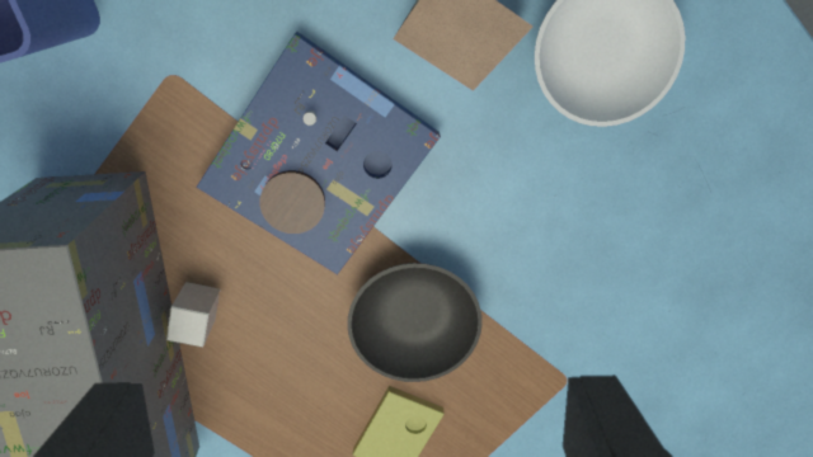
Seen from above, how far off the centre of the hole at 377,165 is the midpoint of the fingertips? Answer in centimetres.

5 centimeters

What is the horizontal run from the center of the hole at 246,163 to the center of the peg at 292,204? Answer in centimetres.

4 centimeters

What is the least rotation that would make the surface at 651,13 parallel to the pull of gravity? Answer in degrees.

43 degrees

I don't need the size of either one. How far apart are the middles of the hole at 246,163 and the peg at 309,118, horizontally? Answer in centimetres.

6 centimeters

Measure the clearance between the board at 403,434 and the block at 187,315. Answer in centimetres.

15 centimeters

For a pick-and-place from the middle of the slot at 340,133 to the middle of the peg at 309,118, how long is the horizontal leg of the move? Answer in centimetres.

2 centimeters

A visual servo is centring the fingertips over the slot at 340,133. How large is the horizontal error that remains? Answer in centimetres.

4 centimeters

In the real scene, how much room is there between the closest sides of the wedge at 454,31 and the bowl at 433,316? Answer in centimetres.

13 centimeters

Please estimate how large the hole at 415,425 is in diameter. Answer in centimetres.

2 centimeters

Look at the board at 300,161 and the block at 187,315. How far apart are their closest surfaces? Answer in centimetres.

7 centimeters

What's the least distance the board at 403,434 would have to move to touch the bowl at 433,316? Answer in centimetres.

3 centimeters

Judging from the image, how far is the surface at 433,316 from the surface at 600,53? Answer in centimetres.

23 centimeters

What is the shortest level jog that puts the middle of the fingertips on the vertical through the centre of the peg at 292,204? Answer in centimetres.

10 centimeters

